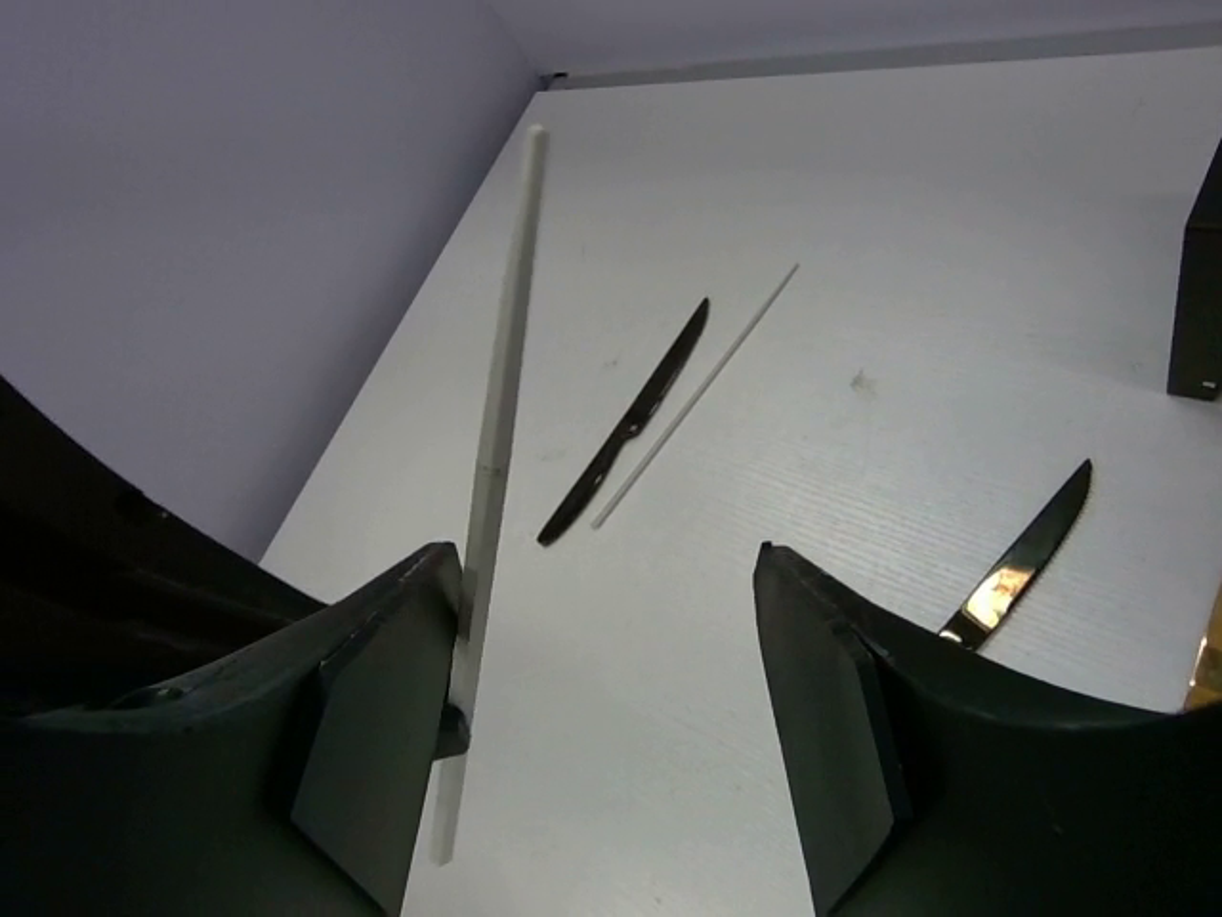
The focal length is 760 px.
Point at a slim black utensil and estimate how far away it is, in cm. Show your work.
Pixel: (631, 426)
Edge pixels: (546, 546), (708, 314)
Apparent span = sqrt((708 - 546)^2 + (546 - 314)^2) = 283 px
Real span ≈ 20.4 cm
Depth = focal length * real span / apparent span = 760 * 20.4 / 283 = 54.8 cm
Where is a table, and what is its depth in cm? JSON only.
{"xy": [917, 230], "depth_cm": 48.9}
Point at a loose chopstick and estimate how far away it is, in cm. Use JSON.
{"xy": [699, 392], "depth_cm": 52.3}
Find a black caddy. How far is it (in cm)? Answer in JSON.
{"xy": [1201, 287], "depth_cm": 29.5}
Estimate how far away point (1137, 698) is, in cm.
32.7
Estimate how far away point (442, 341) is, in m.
0.71
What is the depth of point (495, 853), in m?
0.46
